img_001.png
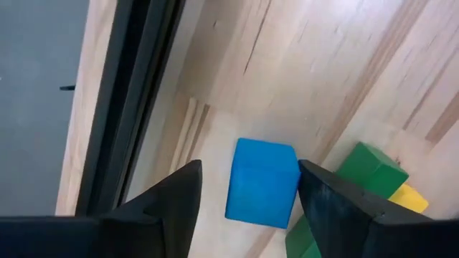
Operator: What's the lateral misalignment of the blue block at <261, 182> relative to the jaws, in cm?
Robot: right 0.3
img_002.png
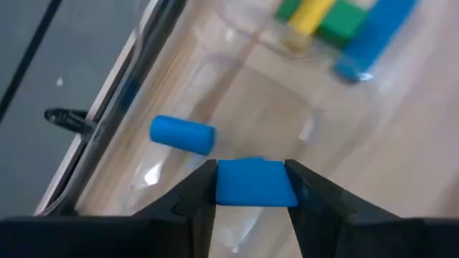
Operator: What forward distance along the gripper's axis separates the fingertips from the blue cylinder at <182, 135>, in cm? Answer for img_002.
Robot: 12.3
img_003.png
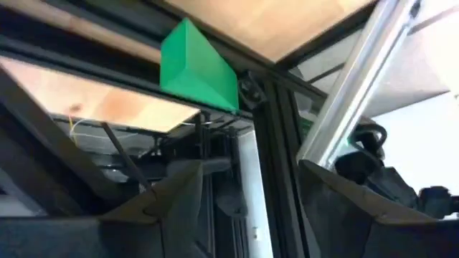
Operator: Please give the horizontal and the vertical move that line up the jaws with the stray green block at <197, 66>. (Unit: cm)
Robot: left 2.9, up 4.5
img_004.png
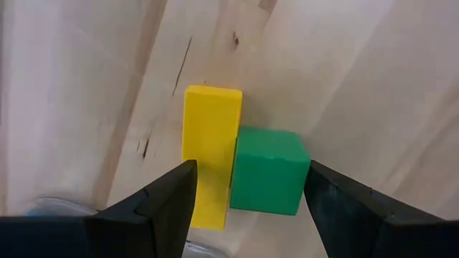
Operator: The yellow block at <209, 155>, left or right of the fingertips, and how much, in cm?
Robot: left 2.0
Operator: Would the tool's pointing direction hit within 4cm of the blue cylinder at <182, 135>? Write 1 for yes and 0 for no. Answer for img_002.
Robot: 0
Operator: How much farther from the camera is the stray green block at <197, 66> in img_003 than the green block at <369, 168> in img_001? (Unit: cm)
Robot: 2.9
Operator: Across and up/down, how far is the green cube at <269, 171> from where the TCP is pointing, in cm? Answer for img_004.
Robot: right 0.6, up 0.7
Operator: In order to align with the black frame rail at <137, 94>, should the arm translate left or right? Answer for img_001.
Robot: left
